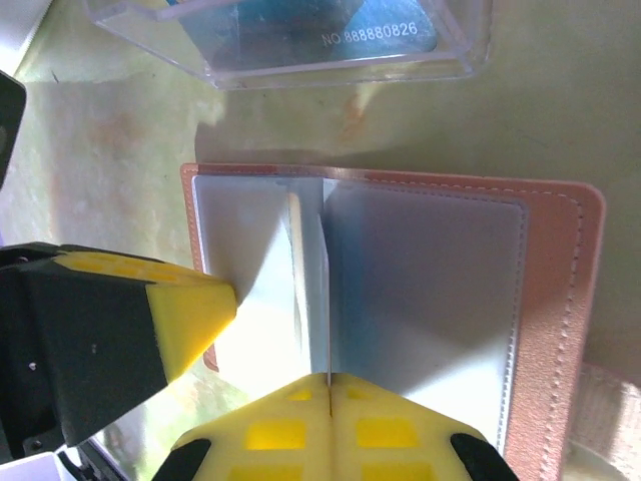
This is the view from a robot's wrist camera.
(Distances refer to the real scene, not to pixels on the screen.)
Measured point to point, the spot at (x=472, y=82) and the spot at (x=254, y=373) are 5.6 in apart.
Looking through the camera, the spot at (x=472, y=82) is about 3.7 in away.
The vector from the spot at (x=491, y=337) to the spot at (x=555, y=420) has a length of 0.9 in.
